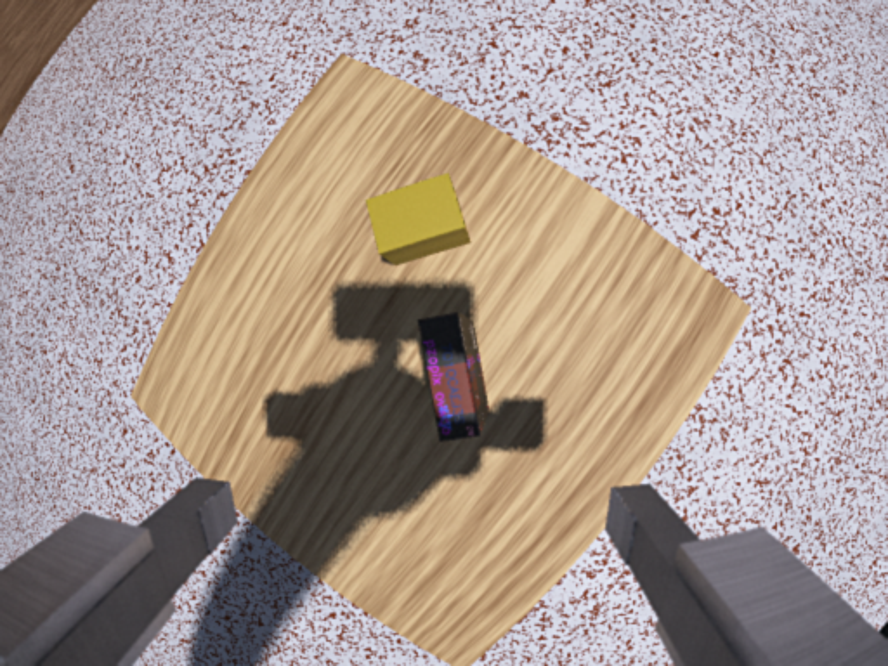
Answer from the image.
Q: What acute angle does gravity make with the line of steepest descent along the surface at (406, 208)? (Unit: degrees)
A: 90°
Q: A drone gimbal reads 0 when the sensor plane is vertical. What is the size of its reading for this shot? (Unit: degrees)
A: 82°
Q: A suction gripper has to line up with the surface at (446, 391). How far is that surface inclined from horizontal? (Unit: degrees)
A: 0°
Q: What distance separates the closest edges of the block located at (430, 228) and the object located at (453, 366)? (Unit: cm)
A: 4.1 cm
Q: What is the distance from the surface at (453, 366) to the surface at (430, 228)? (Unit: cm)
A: 7.8 cm
